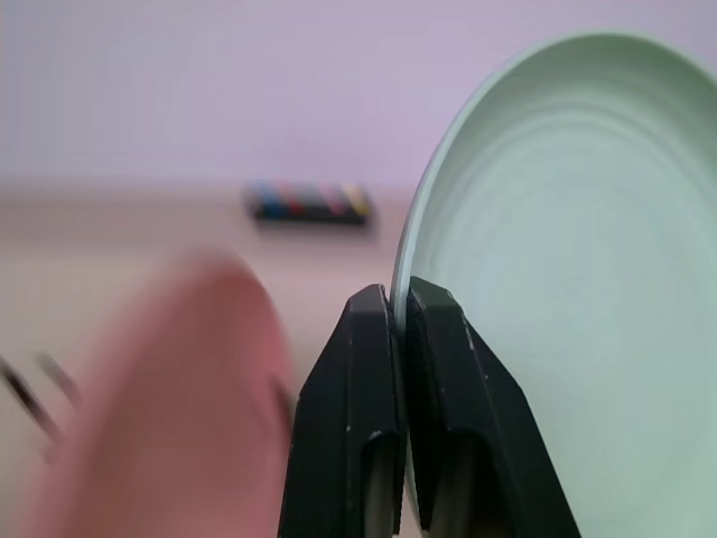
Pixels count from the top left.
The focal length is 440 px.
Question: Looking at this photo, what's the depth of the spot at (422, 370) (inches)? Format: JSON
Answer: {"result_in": 2.8}

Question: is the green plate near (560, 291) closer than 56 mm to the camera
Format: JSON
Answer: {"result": false}

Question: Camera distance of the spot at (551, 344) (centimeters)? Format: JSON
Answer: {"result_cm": 12.8}

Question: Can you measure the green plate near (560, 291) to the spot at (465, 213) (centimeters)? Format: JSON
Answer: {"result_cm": 3.9}

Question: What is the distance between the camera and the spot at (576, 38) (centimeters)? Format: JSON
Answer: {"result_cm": 12.1}

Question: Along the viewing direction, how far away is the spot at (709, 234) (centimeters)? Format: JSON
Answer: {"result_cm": 15.7}

